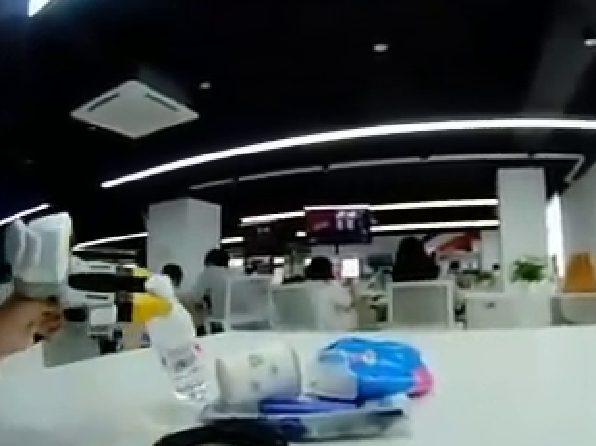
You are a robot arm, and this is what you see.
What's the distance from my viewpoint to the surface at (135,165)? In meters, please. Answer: 5.571 meters
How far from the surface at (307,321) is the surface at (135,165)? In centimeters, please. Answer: 362.1 centimeters
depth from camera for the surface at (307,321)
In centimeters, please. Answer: 353.8 centimeters
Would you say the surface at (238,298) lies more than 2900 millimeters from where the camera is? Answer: yep
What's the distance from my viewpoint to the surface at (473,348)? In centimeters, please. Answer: 81.4 centimeters
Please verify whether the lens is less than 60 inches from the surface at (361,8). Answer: nope
